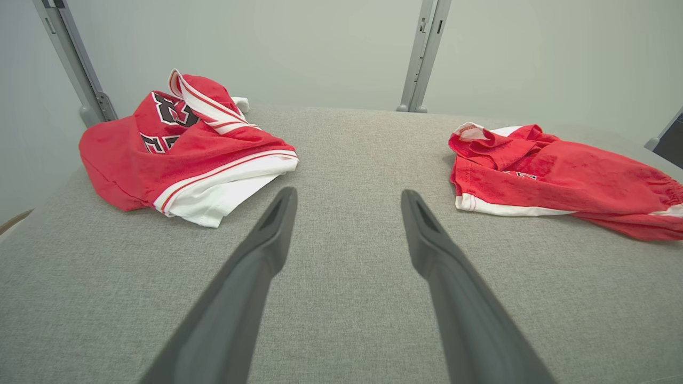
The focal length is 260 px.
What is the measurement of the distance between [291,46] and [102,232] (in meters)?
0.686

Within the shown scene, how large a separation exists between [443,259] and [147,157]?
0.948 ft

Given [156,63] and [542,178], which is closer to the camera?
[542,178]

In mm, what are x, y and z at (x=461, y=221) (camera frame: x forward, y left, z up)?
(292, -135, -42)

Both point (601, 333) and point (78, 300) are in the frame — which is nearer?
point (78, 300)

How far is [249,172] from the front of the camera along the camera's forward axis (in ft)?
0.915

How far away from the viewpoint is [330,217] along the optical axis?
28.1cm

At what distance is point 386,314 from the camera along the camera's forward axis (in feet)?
0.716

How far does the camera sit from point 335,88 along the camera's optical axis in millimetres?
843

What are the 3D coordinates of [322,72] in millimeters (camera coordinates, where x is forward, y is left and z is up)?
(807, 59, 349)

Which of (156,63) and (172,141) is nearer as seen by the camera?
(172,141)

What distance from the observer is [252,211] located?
279 millimetres

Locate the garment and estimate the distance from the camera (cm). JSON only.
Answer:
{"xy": [560, 181], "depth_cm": 30.2}

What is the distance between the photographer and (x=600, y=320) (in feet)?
0.755

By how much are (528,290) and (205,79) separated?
18.24 inches

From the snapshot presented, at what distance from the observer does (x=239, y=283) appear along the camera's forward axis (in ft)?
0.215

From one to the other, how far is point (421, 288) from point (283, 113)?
1.212 ft

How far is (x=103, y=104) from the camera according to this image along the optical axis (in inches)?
31.25
